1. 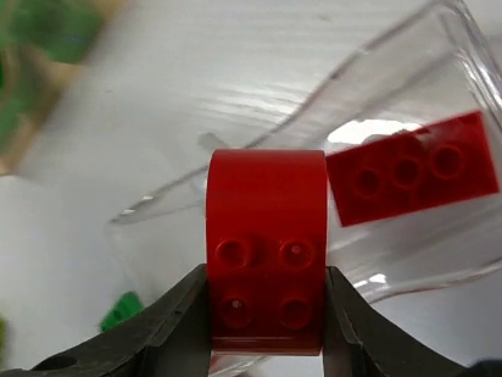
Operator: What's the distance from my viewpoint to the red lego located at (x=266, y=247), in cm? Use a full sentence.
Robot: The red lego located at (x=266, y=247) is at a depth of 12.6 centimetres.
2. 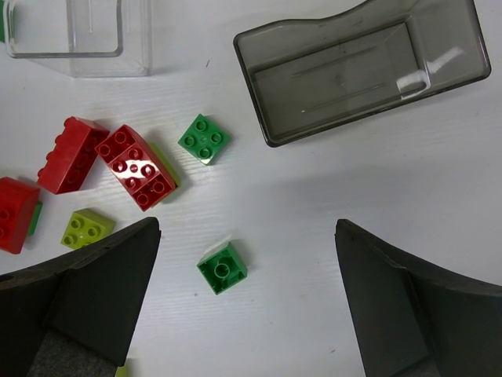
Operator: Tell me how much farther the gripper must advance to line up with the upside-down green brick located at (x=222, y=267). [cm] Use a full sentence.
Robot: Projected onto the approach axis, the distance from the fingertips to the upside-down green brick located at (x=222, y=267) comes to 3.9 centimetres.
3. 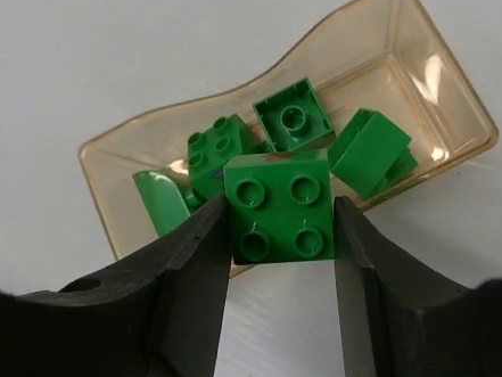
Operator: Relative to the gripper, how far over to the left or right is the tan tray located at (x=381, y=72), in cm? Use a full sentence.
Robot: Measured sideways from the fingers, the position of the tan tray located at (x=381, y=72) is 4.9 centimetres to the right.
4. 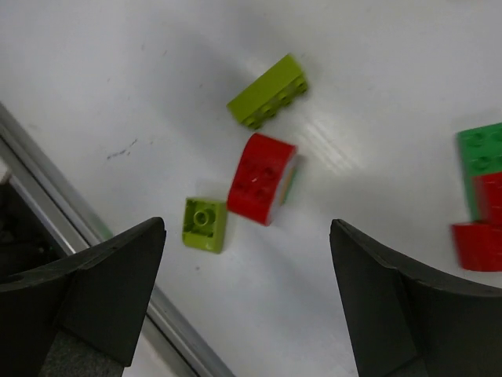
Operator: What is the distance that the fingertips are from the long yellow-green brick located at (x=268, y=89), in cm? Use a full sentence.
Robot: From the fingertips, the distance to the long yellow-green brick located at (x=268, y=89) comes to 12.7 centimetres.
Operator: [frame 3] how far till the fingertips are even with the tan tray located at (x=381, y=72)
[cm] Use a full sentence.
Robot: The axial distance from the jaws to the tan tray located at (x=381, y=72) is 10.7 centimetres.
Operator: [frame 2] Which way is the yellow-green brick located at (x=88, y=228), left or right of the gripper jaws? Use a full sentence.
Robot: With respect to the fingers, the yellow-green brick located at (x=88, y=228) is located on the left.
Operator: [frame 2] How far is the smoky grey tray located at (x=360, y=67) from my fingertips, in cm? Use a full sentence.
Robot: Measured at the fingertips, my distance to the smoky grey tray located at (x=360, y=67) is 19.7 centimetres.
